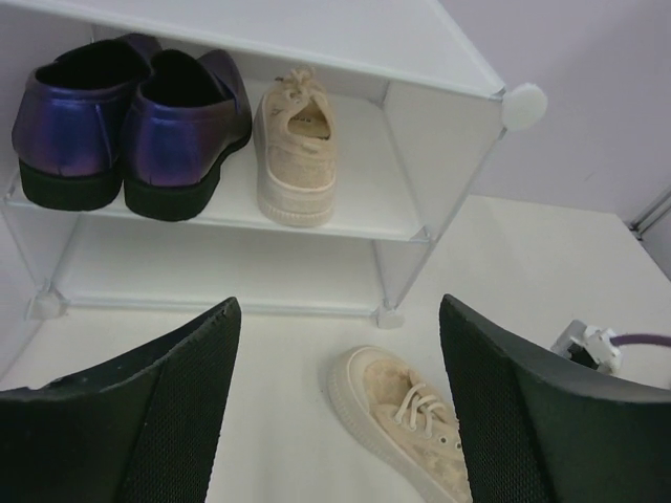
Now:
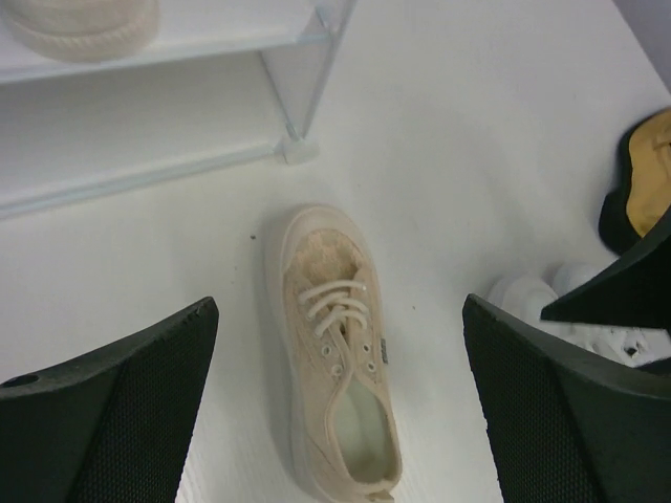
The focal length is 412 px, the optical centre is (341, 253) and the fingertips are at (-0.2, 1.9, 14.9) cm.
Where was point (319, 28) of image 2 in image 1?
[423, 237]
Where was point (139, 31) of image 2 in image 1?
[323, 217]
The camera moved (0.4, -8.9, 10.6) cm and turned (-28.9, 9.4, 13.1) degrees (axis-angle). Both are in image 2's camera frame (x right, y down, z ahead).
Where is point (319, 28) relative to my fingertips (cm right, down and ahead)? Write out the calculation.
Same point in image 1: (423, 237)
Lens distortion: small
Without the rotation = (423, 237) rotated by (28.9, -9.4, -13.1) degrees = (328, -6)
Disparity in y = -6 - 28 = -34 px
Pixels from centre = -6 - 253 = -259 px
Depth = (focal length * move down - pixels from centre * move ahead) / disparity = (412 * (-8.9) - (-259) * 10.6) / (-34) = (-3666.8 - (-2745.4)) / (-34) = -921.4 / (-34) = 27.1 cm
Right of the camera = (x - centre x) * depth / focal length = (319 - 341) * 27.1 / 412 = -1.4 cm
Down from the camera = (y - centre y) * depth / focal length = (28 - 253) * 27.1 / 412 = -14.8 cm
From the fingertips = (right, down, depth) - fingertips = (-1.4, -14.8, 27.1) - (-0.2, 1.9, 14.9) = (-1.2, -16.7, 12.2) cm
Would closing now pinch that exact spot? no
